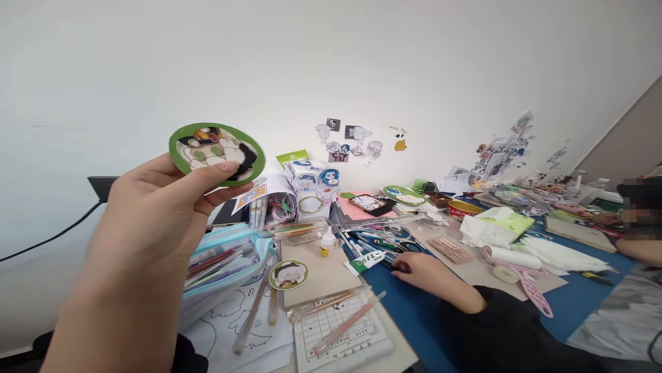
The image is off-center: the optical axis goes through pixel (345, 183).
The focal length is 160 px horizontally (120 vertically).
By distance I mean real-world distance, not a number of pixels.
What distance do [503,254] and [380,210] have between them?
0.32 meters

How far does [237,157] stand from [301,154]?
42.7 cm

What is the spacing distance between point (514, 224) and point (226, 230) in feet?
2.47

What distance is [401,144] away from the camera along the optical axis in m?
0.70

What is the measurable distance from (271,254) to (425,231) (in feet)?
1.48

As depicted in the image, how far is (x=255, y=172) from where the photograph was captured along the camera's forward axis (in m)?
0.15

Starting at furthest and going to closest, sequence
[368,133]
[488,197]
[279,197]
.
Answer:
1. [488,197]
2. [368,133]
3. [279,197]

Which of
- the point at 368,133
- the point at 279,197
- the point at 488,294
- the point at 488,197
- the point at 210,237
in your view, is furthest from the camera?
the point at 488,197

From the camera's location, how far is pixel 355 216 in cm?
46.0

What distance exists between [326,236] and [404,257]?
6.47 inches

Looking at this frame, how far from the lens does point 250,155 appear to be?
0.459 feet

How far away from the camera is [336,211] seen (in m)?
0.51

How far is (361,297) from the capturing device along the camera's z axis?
0.951ft

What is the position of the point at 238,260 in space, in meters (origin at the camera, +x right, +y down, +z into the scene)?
(-0.193, 0.184, 0.295)

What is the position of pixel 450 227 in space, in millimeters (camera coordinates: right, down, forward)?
(359, 200, 562)

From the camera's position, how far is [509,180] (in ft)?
4.47

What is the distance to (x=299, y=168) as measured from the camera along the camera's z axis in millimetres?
438

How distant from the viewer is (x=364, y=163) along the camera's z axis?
2.272 ft

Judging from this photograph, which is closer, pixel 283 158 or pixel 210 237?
pixel 210 237

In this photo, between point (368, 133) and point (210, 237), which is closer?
point (210, 237)

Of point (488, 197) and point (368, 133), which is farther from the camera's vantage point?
point (488, 197)

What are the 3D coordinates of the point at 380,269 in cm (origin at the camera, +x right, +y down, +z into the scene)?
(7.6, 25.0, 35.8)

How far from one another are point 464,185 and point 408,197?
2.080 feet
